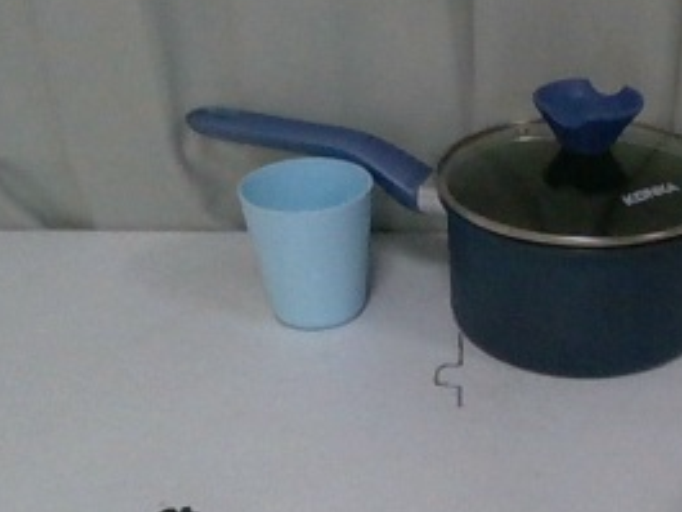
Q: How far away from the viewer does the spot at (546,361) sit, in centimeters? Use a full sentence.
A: In camera coordinates, the spot at (546,361) has a depth of 55.5 centimeters.
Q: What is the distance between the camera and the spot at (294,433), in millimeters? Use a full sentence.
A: The spot at (294,433) sits 539 millimeters from the camera.
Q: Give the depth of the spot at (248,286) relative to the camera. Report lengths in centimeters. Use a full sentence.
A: Relative to the camera, the spot at (248,286) sits at a depth of 67.5 centimeters.
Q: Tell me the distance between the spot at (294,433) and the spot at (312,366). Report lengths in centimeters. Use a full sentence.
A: The real-world distance between the spot at (294,433) and the spot at (312,366) is approximately 5.9 centimeters.
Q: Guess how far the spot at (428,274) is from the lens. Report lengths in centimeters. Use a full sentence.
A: The spot at (428,274) appears at a camera distance of 67.2 centimeters.
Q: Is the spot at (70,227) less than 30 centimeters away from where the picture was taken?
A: nope
